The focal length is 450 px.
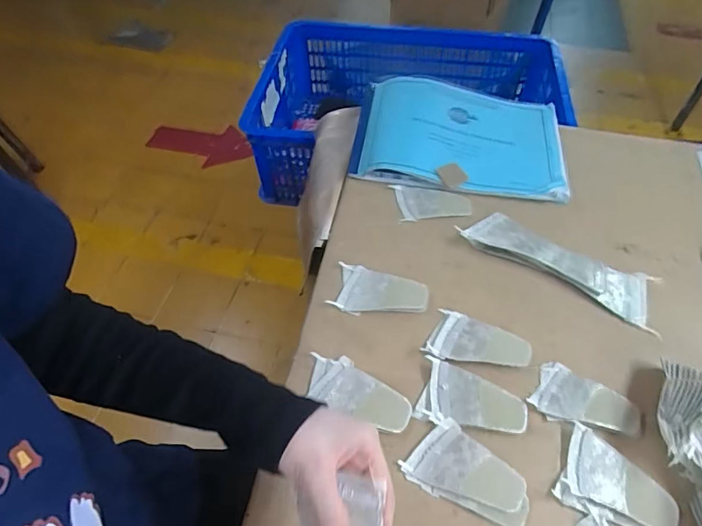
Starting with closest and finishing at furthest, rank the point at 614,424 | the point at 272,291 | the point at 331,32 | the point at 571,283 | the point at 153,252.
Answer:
the point at 614,424, the point at 571,283, the point at 331,32, the point at 272,291, the point at 153,252

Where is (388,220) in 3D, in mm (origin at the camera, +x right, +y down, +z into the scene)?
(47, -53, 562)

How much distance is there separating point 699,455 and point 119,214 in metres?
1.563

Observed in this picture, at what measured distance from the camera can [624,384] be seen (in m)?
0.435

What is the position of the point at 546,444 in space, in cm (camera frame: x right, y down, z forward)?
(17.7, 16.5, 39.8)

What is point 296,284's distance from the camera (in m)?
1.280

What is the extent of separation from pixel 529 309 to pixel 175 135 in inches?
57.78

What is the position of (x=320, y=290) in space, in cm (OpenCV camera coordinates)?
(-3.4, 3.1, 49.4)

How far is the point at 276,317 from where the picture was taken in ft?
4.246

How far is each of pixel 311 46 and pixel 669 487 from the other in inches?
37.27

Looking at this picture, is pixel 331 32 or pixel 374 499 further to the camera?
pixel 331 32

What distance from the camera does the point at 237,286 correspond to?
134.9 cm

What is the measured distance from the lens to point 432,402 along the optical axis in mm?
421

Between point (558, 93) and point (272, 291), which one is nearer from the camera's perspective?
point (558, 93)

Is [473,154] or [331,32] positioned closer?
[473,154]

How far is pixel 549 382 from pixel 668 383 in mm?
103

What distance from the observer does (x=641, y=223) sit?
0.546m

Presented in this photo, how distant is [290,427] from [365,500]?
69mm

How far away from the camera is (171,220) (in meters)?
1.415

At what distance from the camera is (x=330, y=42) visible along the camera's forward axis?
3.140 feet

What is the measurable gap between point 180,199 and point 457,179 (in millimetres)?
1069

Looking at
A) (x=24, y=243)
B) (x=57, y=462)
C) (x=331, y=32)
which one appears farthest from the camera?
(x=331, y=32)

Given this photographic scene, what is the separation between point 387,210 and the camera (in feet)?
1.868
